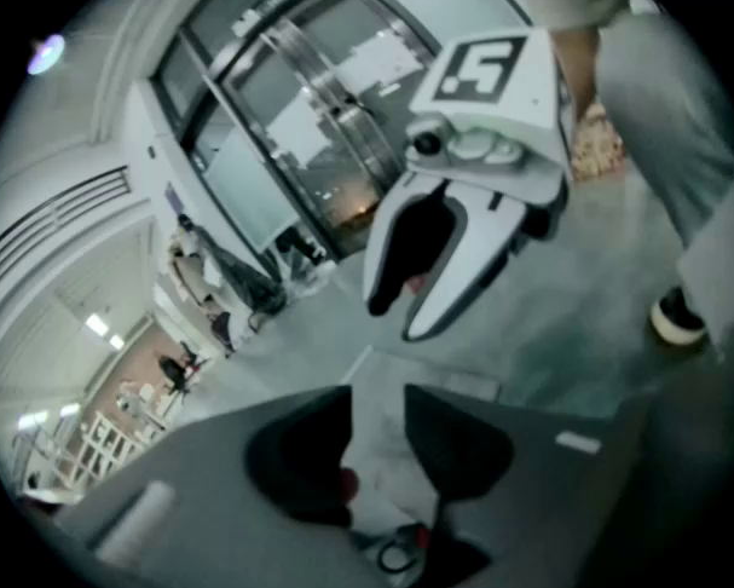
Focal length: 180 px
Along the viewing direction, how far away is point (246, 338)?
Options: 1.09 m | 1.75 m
1.75 m
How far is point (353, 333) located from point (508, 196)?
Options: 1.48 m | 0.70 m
0.70 m
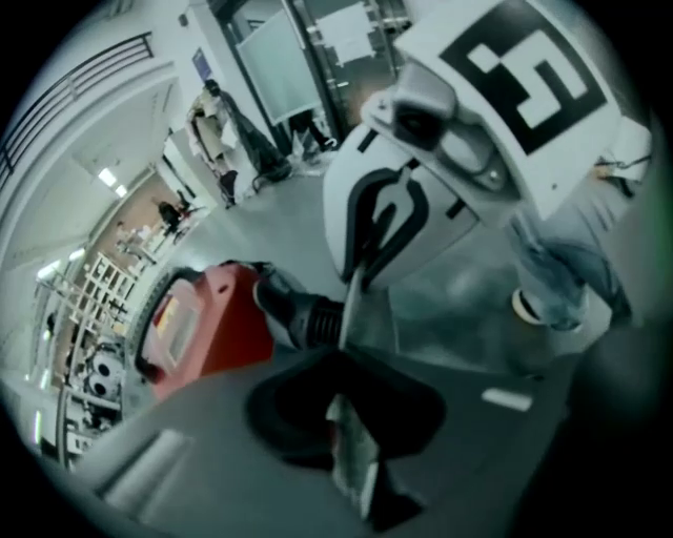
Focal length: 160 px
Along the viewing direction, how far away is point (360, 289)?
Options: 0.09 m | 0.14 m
0.14 m
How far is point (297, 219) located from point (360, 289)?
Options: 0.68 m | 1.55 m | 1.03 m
1.03 m
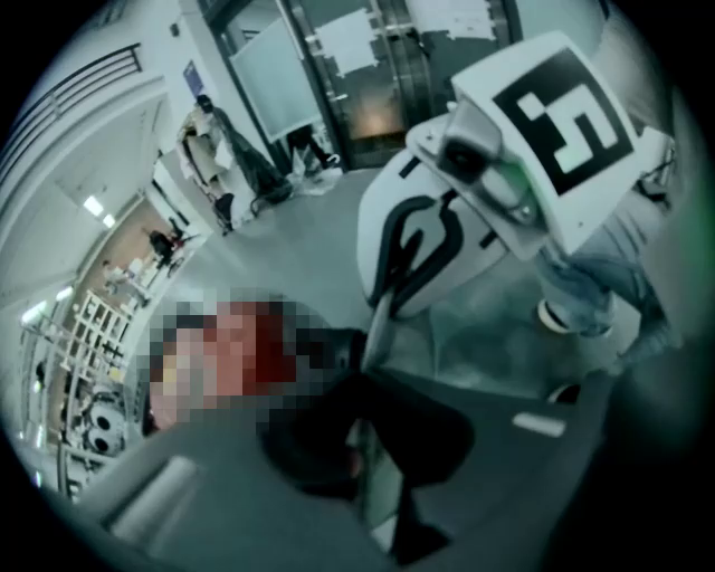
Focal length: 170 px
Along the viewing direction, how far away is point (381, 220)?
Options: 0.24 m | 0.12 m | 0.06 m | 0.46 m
0.12 m
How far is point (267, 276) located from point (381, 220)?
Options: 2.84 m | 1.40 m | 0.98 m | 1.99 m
0.98 m
